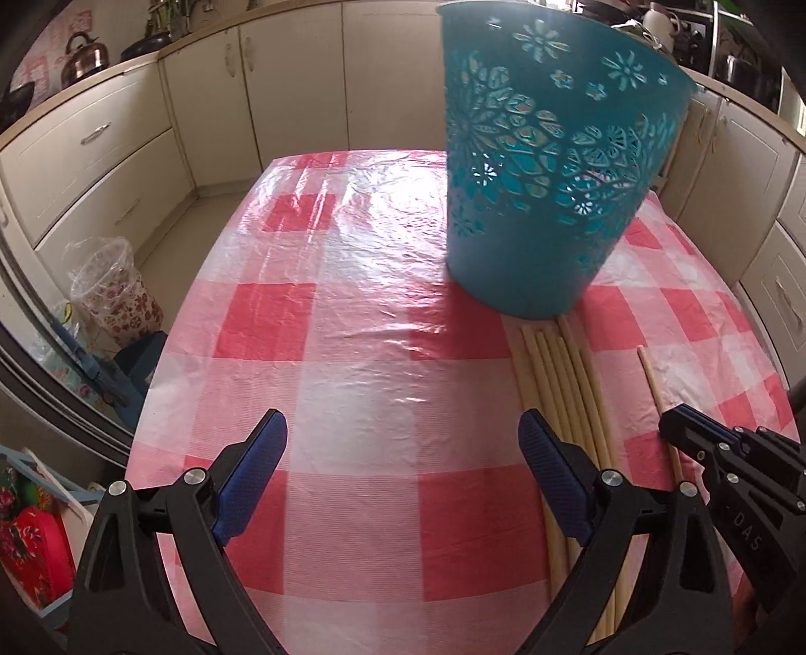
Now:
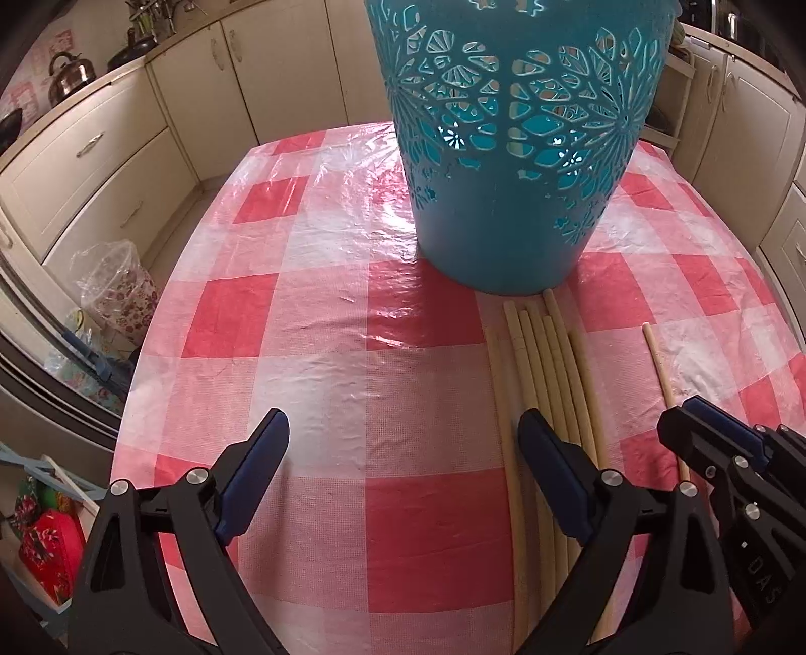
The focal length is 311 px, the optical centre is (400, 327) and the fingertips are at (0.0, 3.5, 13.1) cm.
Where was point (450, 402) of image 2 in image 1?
[487, 407]
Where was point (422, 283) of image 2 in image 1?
[454, 303]
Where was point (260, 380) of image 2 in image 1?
[305, 384]
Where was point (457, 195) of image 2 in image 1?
[503, 230]
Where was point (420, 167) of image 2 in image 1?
[473, 203]
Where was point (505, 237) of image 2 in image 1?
[536, 269]
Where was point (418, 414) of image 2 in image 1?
[461, 417]
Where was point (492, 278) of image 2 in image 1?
[517, 303]
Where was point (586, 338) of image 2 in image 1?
[592, 357]
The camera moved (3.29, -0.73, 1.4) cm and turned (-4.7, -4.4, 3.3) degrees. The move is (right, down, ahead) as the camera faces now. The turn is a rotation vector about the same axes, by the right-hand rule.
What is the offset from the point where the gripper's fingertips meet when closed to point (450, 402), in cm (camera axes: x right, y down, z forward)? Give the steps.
In image 1: (487, 407)
Lens distortion: small
With the camera's turn undone = (487, 407) rotated by (4.7, 4.4, -3.3) degrees = (515, 376)
Shift in x = 515 − 450 = 65 px
Pixels from centre = 515 − 400 = 115 px
Depth = (focal length × move right − pixels from centre × move ahead) ÷ shift = (311 × 3.29 − 115 × 1.4) ÷ 65 = (1023.19 − 161) ÷ 65 = 862.19 ÷ 65 = 13.3 cm
Right of the camera = (x − centre x) × depth ÷ focal length = (450 − 400) × 13.3 ÷ 311 = 2.1 cm
Down from the camera = (y − centre y) × depth ÷ focal length = (402 − 327) × 13.3 ÷ 311 = 3.2 cm
From the fingertips = (right, down, depth) − fingertips = (2.1, 3.2, 13.3) − (0.0, 3.5, 13.1) = (2.1, -0.3, 0.2) cm
Between the fingers? maybe
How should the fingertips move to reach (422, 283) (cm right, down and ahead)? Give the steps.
In image 1: (454, 303)
Lens distortion: small
With the camera's turn undone = (454, 303) rotated by (4.7, 4.4, -3.3) degrees = (477, 273)
Shift in x = 477 − 422 = 55 px
Pixels from centre = 477 − 400 = 77 px
Depth = (focal length × move right − pixels from centre × move ahead) ÷ shift = (311 × 3.29 − 77 × 1.4) ÷ 55 = (1023.19 − 107.8) ÷ 55 = 915.39 ÷ 55 = 16.6 cm
Right of the camera = (x − centre x) × depth ÷ focal length = (422 − 400) × 16.6 ÷ 311 = 1.2 cm
Down from the camera = (y − centre y) × depth ÷ focal length = (283 − 327) × 16.6 ÷ 311 = -2.3 cm
From the fingertips = (right, down, depth) − fingertips = (1.2, -2.3, 16.6) − (0.0, 3.5, 13.1) = (1.2, -5.8, 3.5) cm
Between the fingers? no
